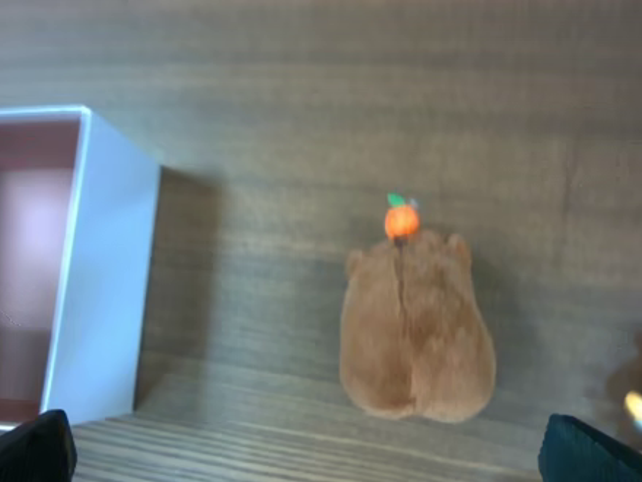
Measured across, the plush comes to seven centimetres.
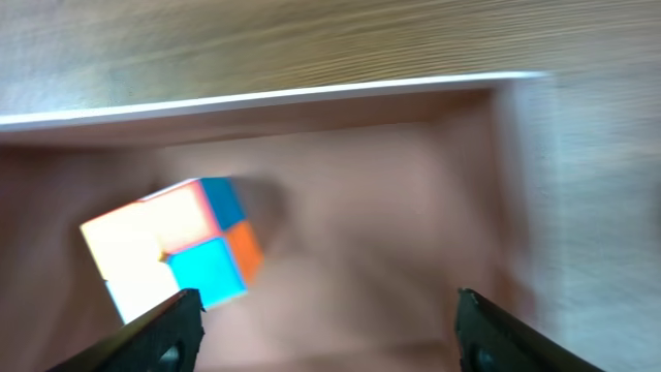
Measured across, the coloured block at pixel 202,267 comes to two centimetres.
